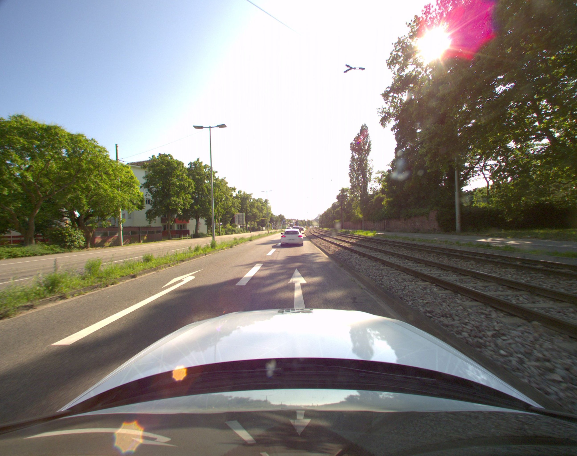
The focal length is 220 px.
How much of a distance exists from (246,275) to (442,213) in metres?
21.3

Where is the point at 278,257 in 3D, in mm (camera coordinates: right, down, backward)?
(-670, 1448, -10209)

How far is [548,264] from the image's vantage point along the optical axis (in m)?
6.56

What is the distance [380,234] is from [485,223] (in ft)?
30.5

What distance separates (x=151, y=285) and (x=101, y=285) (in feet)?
4.14

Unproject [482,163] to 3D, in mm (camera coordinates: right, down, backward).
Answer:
(19674, -6426, -22324)

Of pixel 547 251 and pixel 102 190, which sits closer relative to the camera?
pixel 547 251

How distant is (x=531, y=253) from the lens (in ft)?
25.7

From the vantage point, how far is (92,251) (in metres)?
16.7

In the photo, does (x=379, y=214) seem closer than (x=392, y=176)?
No

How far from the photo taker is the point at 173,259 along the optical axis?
938 centimetres

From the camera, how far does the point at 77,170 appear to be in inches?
734

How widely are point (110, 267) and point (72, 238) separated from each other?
16.3m

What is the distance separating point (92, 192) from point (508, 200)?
119 feet

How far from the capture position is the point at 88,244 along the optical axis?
19534mm

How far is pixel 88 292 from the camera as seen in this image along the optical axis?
5.08 meters

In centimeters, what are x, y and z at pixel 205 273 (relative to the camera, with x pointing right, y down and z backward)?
(-282, 150, -701)

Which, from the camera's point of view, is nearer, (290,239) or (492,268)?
(492,268)

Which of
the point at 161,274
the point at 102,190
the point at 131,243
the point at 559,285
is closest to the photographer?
the point at 559,285

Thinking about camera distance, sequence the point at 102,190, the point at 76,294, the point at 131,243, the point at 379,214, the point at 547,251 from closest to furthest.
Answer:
the point at 76,294 → the point at 547,251 → the point at 102,190 → the point at 131,243 → the point at 379,214

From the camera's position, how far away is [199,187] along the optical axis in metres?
37.0

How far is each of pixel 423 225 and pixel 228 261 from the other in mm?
22599

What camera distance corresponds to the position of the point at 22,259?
1266 cm
